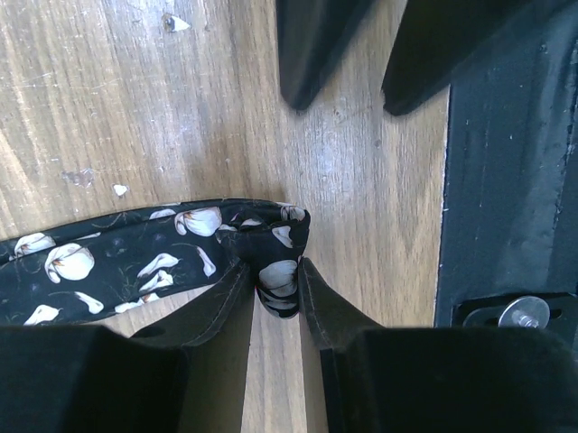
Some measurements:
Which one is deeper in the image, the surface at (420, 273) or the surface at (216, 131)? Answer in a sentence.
It's the surface at (420, 273).
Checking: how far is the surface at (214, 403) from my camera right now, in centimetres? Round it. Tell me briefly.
Roughly 7 centimetres.
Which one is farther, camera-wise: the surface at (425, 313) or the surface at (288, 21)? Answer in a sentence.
The surface at (425, 313) is the more distant one.
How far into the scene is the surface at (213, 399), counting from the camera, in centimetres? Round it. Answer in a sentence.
The surface at (213, 399) sits about 7 centimetres away.
